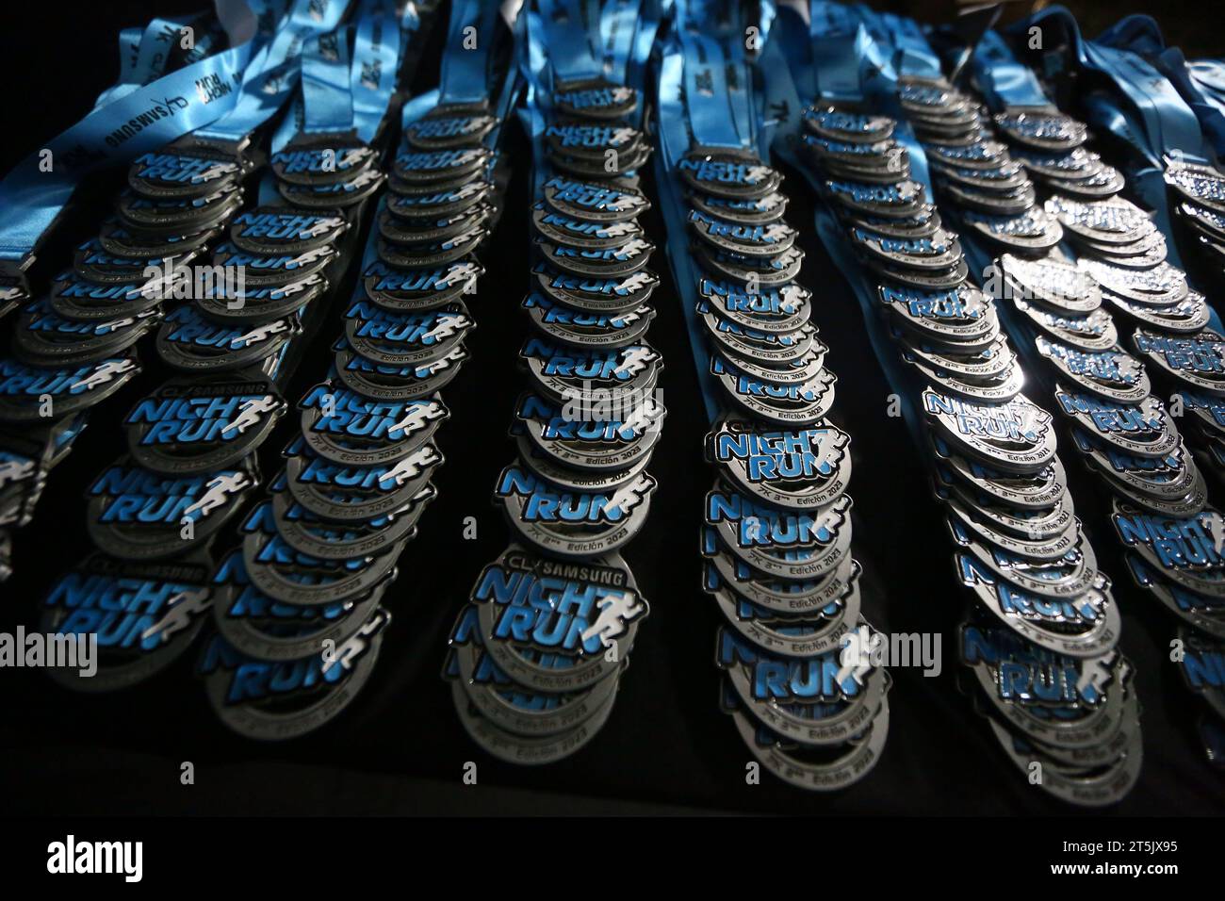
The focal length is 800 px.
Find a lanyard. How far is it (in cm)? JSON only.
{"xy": [709, 93], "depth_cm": 57.5}
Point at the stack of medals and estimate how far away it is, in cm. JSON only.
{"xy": [990, 439], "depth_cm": 39.8}
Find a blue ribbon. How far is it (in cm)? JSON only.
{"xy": [674, 204], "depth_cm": 51.6}
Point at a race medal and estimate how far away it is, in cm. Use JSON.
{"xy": [288, 683], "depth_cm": 32.6}
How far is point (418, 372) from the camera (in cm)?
40.7
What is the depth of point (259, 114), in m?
0.551
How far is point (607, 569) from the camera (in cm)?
35.8
